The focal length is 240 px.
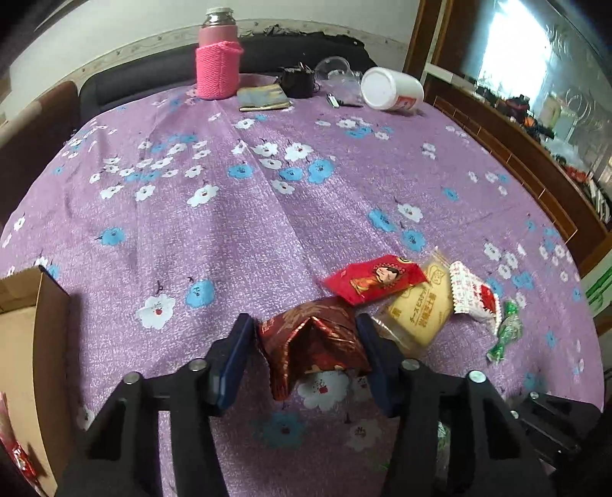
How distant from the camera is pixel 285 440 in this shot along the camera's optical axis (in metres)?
0.092

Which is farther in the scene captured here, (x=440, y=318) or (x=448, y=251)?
(x=448, y=251)

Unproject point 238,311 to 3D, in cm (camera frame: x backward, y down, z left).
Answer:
(-12.8, 3.1, 3.8)

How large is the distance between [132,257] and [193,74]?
1290 mm

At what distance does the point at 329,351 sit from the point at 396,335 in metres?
0.050

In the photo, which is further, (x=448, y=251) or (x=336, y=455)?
(x=448, y=251)

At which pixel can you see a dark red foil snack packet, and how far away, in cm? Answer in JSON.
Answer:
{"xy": [312, 346], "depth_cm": 9.8}

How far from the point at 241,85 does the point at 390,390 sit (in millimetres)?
505

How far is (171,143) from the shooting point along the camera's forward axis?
0.231 meters

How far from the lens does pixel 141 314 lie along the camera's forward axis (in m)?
0.117

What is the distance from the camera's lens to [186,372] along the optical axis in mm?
70

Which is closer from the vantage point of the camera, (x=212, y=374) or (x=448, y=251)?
(x=212, y=374)

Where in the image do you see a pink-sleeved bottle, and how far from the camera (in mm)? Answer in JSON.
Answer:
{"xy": [219, 65], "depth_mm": 279}

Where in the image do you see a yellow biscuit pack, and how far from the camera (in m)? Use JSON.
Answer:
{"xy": [419, 306], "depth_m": 0.132}

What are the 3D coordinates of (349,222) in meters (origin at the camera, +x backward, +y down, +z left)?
(-0.177, -0.026, -0.035)

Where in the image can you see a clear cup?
(337,69)

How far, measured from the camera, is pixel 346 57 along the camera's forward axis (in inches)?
38.97

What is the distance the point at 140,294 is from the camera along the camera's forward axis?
0.124m

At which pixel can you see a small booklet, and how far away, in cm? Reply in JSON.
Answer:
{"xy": [263, 98], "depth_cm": 31.5}

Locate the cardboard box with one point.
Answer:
[23,337]

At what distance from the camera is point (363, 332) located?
0.099 metres

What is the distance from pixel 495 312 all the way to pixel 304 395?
0.482 ft

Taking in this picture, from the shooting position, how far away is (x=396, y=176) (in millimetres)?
230
